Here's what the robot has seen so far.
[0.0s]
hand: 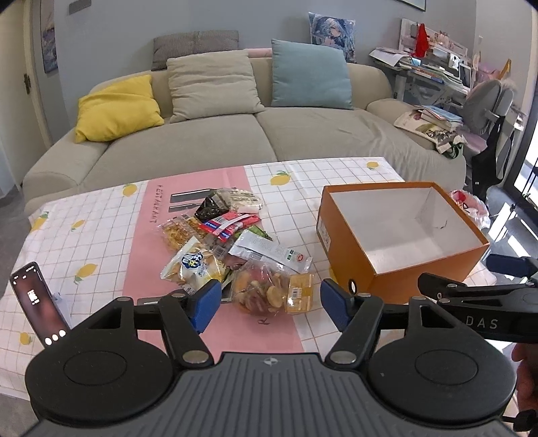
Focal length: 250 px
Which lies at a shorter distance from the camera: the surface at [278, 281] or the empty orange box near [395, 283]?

The empty orange box near [395, 283], by the look of it.

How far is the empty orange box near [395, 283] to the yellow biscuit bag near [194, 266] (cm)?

It comes to 29.5 centimetres.

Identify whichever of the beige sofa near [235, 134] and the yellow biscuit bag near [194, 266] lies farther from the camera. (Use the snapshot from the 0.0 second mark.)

Probably the beige sofa.

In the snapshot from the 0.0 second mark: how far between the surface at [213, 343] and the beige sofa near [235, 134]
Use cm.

They're about 75.1 centimetres apart.

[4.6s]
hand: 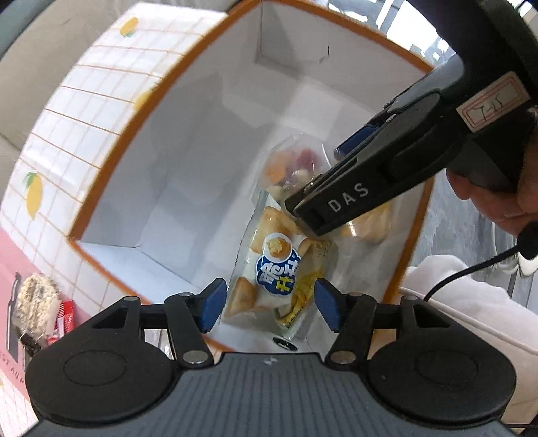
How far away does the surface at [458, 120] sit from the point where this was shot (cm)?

Depth: 6.9 centimetres.

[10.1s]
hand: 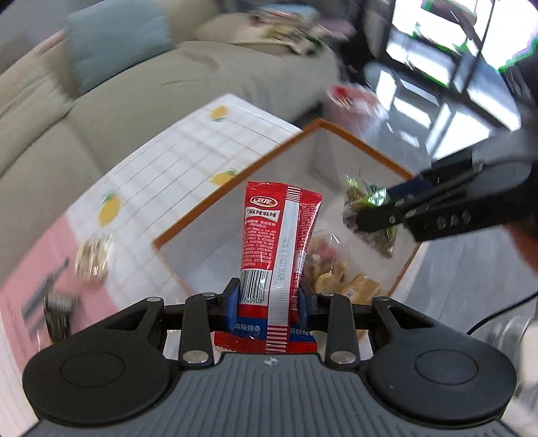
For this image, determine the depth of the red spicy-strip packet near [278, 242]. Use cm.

14.2 centimetres, roughly.

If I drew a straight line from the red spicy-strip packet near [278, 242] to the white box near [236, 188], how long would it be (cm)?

It comes to 15.8 centimetres.

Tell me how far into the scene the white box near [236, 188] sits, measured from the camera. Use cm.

About 28.5 centimetres from the camera.

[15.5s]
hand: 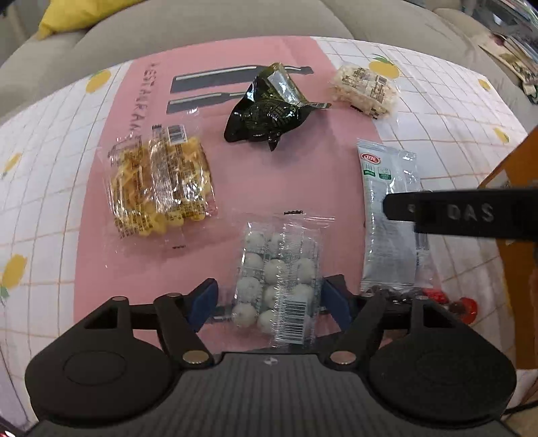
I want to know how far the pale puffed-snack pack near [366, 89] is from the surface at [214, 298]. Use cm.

They're about 24.0 centimetres apart.

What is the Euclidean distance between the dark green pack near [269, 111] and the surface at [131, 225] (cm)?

~13.8 centimetres

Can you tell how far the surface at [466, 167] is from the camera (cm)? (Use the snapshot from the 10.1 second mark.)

Roughly 13.6 centimetres from the viewpoint.

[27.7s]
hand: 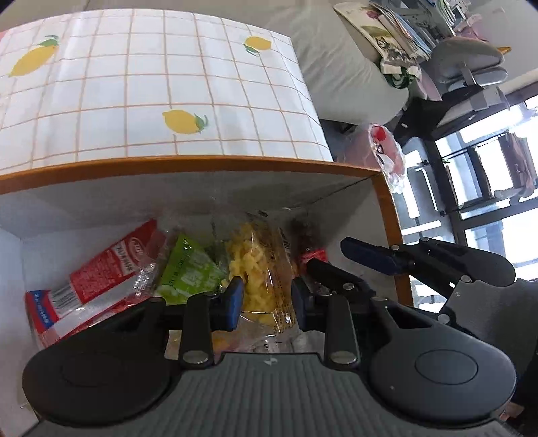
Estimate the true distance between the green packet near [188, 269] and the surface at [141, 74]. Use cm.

Best guess: 21.5 centimetres.

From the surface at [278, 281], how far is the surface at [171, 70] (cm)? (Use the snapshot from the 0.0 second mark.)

I'd say 117.7 centimetres.

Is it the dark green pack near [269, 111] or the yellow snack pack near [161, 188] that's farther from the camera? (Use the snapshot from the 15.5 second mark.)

The farther one is the dark green pack.

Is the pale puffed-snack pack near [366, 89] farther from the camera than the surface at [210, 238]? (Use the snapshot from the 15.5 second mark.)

Yes

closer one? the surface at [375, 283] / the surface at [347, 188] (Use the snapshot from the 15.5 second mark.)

The surface at [375, 283] is the nearer one.

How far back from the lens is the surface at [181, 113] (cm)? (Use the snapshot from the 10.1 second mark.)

Roughly 54.6 centimetres from the viewpoint.

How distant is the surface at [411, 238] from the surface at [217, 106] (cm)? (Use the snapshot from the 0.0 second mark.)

roughly 94.0 centimetres

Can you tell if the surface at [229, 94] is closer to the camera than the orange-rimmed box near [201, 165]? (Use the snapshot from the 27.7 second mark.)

No

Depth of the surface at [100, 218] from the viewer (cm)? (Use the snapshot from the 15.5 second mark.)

Approximately 17.6 centimetres.

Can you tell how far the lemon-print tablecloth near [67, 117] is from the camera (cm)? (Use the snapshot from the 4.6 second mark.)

About 24.6 centimetres.

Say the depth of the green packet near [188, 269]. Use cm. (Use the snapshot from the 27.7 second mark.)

That's 16.6 centimetres.

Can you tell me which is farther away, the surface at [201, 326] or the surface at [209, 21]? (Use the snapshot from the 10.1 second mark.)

The farther one is the surface at [209, 21].

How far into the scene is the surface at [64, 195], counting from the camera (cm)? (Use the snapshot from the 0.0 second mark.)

Looks like 63.8 centimetres.

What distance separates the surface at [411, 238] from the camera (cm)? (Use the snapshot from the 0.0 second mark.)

The surface at [411, 238] sits about 49.8 centimetres away.

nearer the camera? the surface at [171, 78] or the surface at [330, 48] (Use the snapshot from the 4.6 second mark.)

Going with the surface at [171, 78].

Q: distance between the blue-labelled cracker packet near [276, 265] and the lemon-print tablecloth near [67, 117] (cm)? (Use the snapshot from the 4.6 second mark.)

Close to 35.6 centimetres.

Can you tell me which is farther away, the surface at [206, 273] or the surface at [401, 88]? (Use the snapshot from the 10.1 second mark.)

The surface at [401, 88] is further.

